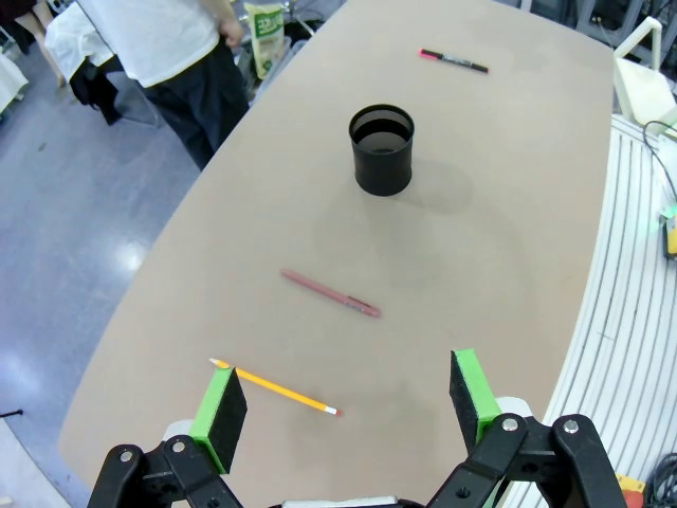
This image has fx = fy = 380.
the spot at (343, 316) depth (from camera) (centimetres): 48.2
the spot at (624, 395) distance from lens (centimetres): 50.0
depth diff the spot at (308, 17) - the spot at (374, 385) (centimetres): 188.7
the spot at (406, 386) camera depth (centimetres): 44.0
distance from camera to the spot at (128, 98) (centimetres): 214.1
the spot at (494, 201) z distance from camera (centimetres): 51.2
